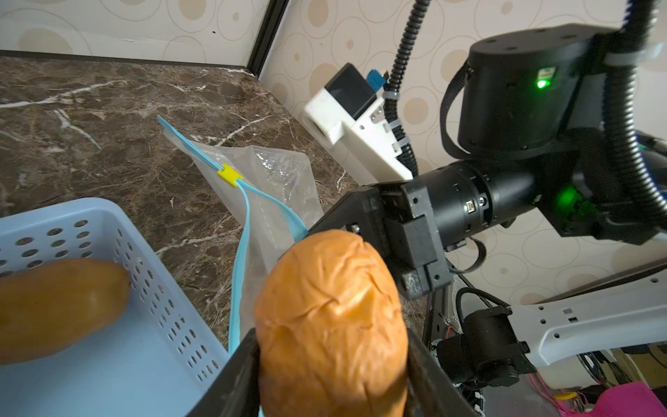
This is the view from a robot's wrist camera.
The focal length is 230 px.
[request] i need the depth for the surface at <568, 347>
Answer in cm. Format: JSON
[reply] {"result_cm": 29.1}
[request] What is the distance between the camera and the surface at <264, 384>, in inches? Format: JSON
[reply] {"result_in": 2.8}
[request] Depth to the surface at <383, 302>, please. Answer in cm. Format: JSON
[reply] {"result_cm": 7.4}
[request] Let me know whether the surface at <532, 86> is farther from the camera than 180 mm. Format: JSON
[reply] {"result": false}
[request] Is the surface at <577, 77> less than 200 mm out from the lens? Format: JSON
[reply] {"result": true}
